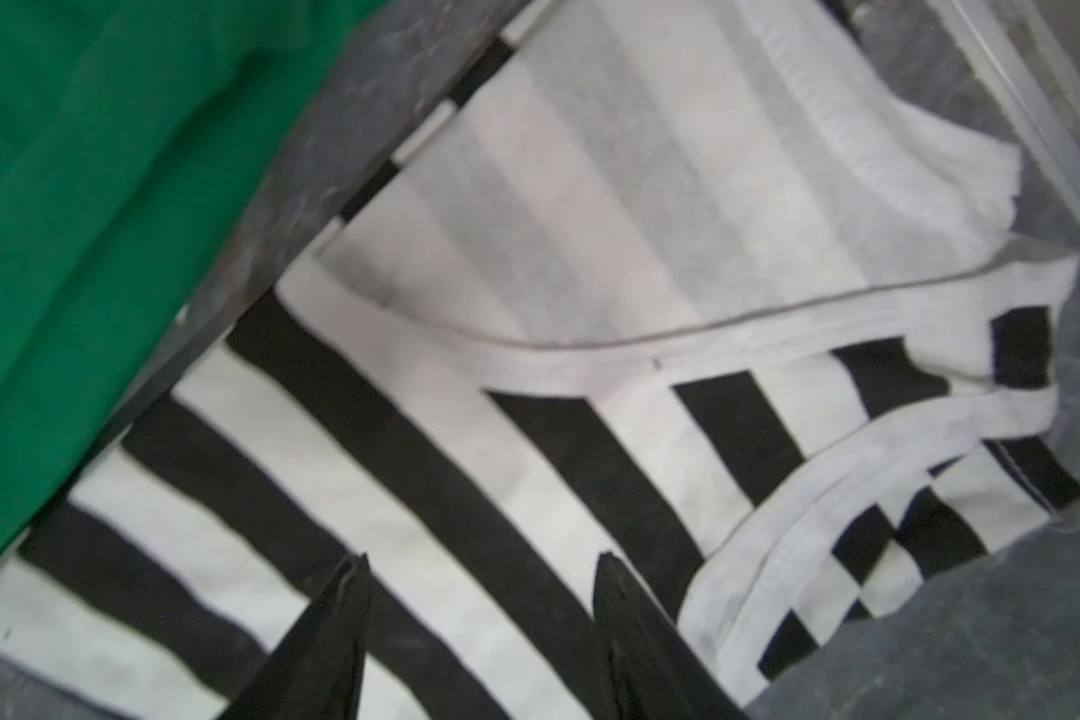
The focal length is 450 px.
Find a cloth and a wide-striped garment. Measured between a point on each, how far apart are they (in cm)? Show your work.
Cloth: pixel (99, 66), depth ≈ 9.9 cm
Wide-striped garment: pixel (665, 323), depth ≈ 12.5 cm
Offset in the image plane ≈ 14.5 cm
Depth offset = 12.5 − 9.9 = 2.6 cm
Straight-line distance = √(offset in the image plane² + depth offset²) = √(14.5² + 2.6²) = 14.7 cm
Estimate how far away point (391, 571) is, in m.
0.135
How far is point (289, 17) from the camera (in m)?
0.097
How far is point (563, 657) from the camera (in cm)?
14.4
